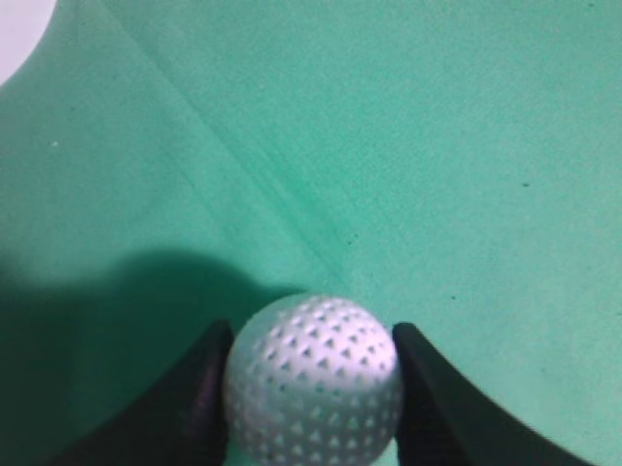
Prompt: closer one? pixel (x=408, y=345) / pixel (x=155, y=418)
Response: pixel (x=155, y=418)

Prompt: Report the depth value at pixel (x=198, y=373). Give it in meters. Leave out the unit.
Response: 0.087

Prompt: From pixel (x=413, y=347), how far is pixel (x=475, y=404)? Give it in meters. Leave out the unit.
Response: 0.020

Prompt: Less than 0.1 m between the lens and pixel (x=190, y=435)?
Response: yes

